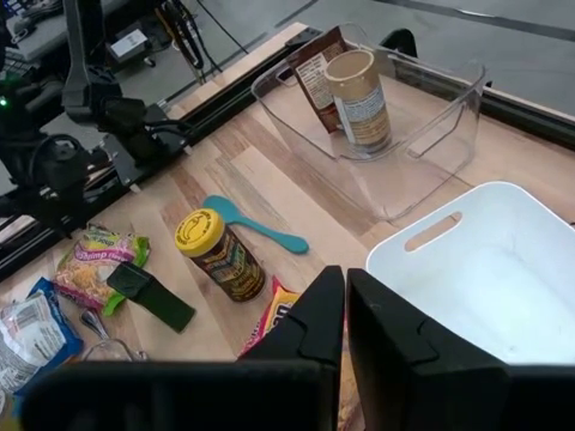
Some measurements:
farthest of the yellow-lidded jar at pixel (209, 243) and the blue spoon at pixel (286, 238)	the blue spoon
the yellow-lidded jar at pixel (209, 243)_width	4.6 centimetres
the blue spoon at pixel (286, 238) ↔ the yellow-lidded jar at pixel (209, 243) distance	12.6 centimetres
